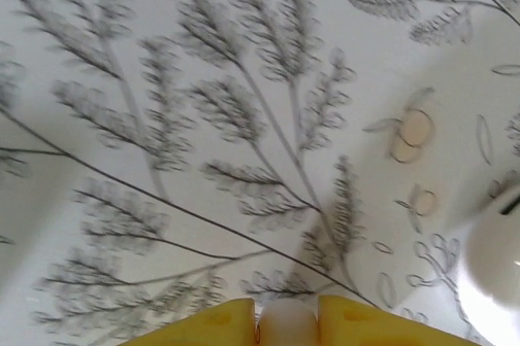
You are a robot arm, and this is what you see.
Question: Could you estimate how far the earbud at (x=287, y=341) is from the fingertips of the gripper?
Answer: 0.2 in.

